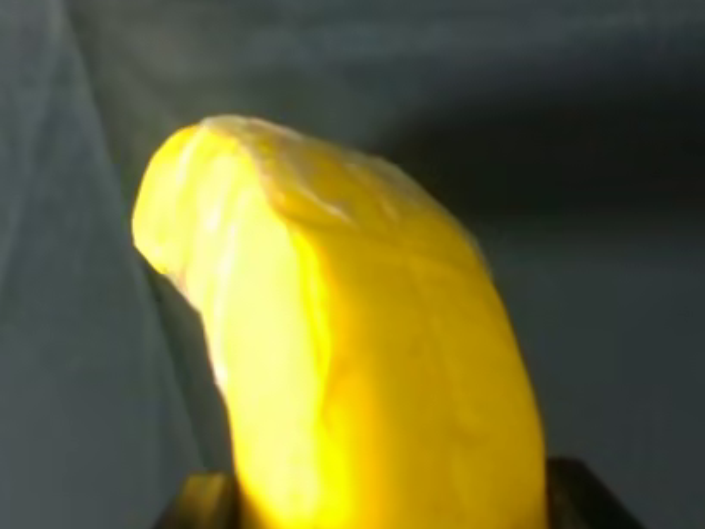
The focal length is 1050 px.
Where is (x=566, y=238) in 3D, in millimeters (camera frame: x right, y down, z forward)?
(50, -6, 248)

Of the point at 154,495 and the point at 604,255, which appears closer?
the point at 604,255

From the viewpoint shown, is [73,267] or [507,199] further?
[73,267]

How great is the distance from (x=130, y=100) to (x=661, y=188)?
6.30 inches

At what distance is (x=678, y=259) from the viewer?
9.24 inches

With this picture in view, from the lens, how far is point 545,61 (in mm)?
234

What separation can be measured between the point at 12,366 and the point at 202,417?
10.2 cm

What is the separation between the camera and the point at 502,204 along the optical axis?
255 millimetres

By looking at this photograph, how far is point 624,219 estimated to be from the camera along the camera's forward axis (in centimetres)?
23.8

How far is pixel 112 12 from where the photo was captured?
303mm

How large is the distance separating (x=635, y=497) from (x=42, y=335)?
0.745 ft

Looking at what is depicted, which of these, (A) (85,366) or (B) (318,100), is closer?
(B) (318,100)

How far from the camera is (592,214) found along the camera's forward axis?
24.2 centimetres

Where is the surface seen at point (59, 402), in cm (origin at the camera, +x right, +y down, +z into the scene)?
(-11.3, 5.3, 40.6)

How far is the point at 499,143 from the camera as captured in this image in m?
0.249

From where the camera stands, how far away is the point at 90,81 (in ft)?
1.046

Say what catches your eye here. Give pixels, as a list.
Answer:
- banana [376,404]
